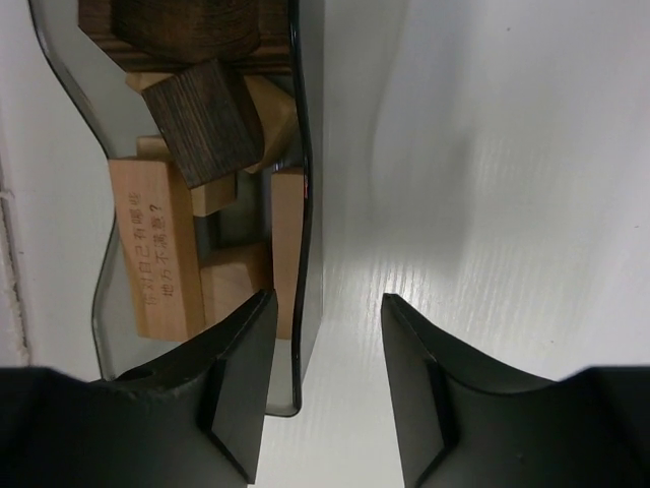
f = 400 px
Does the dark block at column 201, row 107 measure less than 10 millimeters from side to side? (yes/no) No.
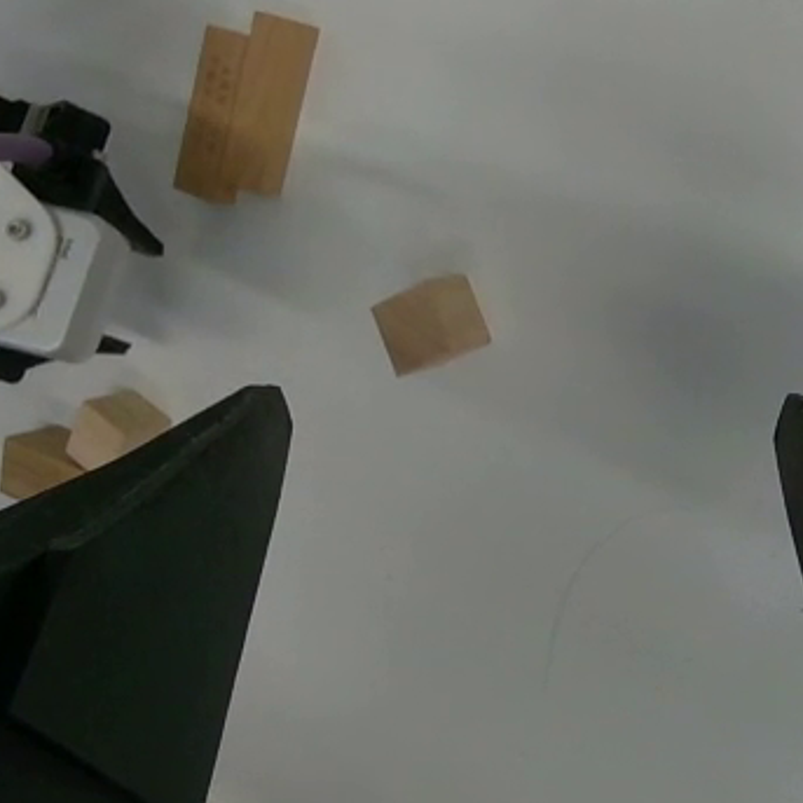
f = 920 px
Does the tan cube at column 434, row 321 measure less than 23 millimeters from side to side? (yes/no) No.
